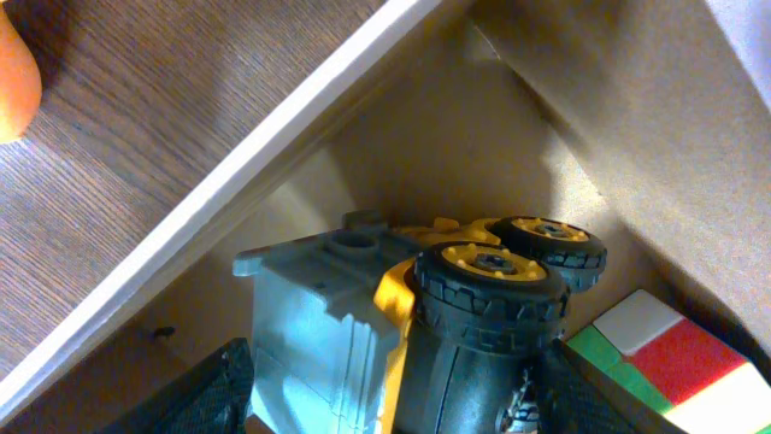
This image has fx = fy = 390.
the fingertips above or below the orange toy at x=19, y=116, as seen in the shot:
below
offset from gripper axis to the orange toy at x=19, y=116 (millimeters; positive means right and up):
-117, 48
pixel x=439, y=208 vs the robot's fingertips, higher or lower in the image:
higher
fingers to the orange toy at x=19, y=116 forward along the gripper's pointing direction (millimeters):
54
